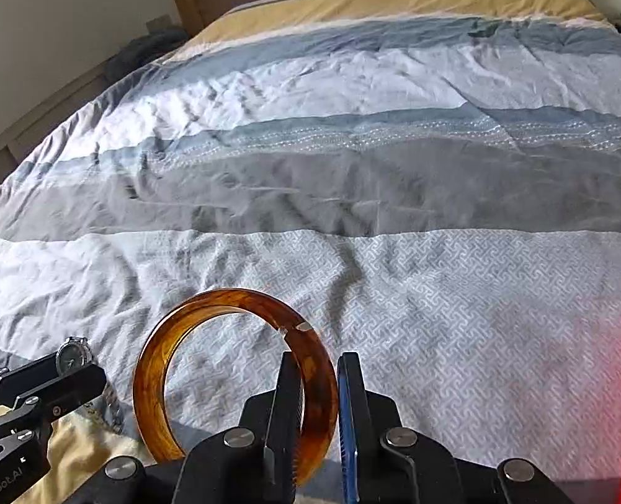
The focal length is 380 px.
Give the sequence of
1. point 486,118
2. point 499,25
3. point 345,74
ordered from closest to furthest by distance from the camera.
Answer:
point 486,118 < point 345,74 < point 499,25

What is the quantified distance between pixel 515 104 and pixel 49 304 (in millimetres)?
613

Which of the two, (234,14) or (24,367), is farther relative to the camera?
(234,14)

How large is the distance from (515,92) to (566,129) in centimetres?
12.8

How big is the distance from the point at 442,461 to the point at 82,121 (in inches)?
46.19

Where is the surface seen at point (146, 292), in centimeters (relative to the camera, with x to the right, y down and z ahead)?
(-14.7, 3.6, 32.0)

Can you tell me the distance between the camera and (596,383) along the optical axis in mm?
165

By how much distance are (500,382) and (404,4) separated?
46.92 inches

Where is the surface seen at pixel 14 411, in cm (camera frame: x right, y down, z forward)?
(-12.8, 6.7, 11.7)

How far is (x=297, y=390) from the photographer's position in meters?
0.10

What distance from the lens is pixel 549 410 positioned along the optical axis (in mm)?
166

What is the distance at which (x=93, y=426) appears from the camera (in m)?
0.23

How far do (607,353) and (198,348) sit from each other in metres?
0.28

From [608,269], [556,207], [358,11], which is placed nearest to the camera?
[608,269]

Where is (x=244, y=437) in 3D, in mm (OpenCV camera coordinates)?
(-14, 39, 74)

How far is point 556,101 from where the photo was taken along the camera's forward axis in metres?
0.41

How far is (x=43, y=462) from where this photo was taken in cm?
10.2

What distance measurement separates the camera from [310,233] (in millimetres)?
323

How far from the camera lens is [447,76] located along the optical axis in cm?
53.7

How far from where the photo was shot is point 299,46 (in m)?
0.88

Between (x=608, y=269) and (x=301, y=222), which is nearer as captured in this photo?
(x=608, y=269)

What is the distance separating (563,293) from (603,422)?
9.3cm

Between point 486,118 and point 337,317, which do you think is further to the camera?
point 486,118
